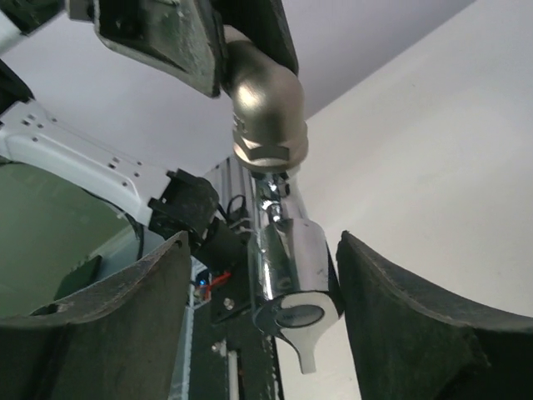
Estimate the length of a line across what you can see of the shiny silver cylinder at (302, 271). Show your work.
True size ≈ 2.6 cm
Edge pixels: (250, 276), (332, 269)
Apparent size = √((332 − 250)² + (276 − 269)²) = 82 px
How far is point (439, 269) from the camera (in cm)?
32.8
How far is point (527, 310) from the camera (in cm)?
26.5
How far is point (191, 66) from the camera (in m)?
0.116
